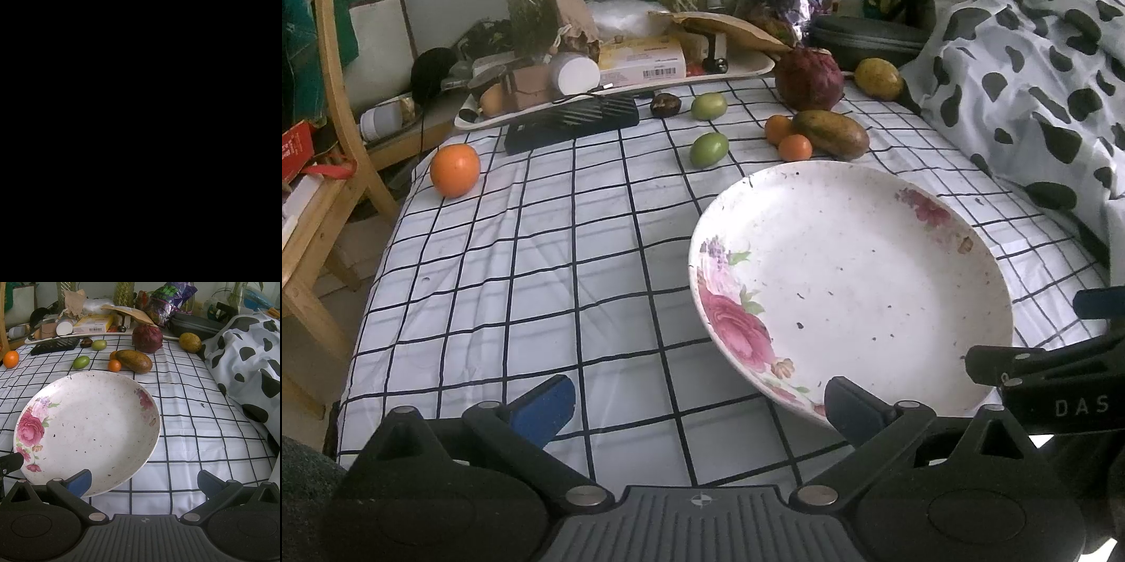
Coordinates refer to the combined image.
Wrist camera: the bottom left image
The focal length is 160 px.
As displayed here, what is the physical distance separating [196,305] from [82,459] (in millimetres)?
823

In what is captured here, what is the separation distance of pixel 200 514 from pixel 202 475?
0.067 metres

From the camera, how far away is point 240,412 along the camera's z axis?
27.1 cm

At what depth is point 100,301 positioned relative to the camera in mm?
466

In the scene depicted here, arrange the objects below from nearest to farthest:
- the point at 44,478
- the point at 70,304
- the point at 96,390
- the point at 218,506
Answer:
1. the point at 218,506
2. the point at 44,478
3. the point at 96,390
4. the point at 70,304

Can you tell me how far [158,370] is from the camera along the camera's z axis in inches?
12.83

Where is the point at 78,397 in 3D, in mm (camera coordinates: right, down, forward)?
(-101, -40, 252)

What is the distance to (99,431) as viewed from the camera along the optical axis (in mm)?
216

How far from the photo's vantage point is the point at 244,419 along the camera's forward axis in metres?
0.261

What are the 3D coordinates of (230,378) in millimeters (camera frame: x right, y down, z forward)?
(195, -97, 301)

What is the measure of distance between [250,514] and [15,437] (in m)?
0.245

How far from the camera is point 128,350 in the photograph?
0.298m

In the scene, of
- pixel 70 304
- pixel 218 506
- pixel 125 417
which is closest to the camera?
pixel 218 506

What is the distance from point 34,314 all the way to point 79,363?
78.5 cm

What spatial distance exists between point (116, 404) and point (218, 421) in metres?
0.171

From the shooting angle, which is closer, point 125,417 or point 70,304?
point 125,417

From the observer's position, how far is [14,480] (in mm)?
160

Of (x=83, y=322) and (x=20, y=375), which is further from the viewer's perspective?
(x=83, y=322)

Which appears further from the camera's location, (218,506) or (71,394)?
(71,394)

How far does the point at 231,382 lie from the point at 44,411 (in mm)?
359

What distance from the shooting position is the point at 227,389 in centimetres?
30.3

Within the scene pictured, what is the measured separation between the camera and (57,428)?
8.40 inches

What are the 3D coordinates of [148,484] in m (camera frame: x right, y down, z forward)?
(0.010, 0.073, 0.180)
